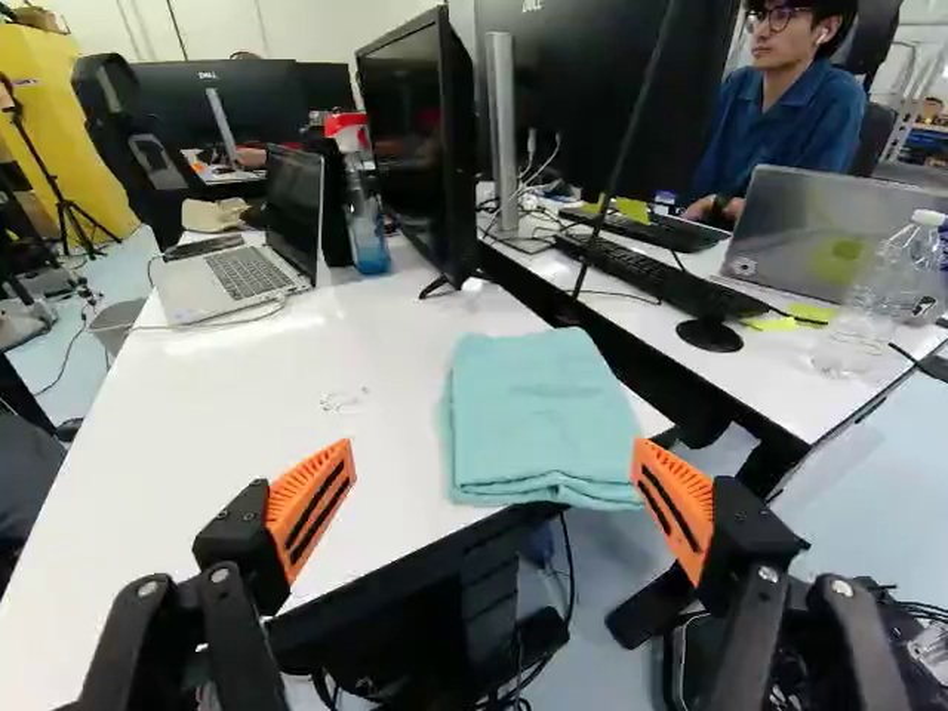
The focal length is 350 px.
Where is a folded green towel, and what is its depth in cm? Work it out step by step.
Position in the image: (539, 414)
Edges: (440, 423), (636, 418)
Size in the image = √((636 - 440)² + (423 - 418)²) = 196 px
Actual size ≈ 21.4 cm
Depth = focal length · actual size / size in the image = 350 · 21.4 / 196 = 38.2 cm
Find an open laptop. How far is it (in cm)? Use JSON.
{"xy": [251, 282], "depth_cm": 66.4}
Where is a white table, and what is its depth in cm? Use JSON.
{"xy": [224, 445], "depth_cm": 36.5}
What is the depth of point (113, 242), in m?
3.301
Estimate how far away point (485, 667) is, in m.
0.694
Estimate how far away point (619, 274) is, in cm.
68.6
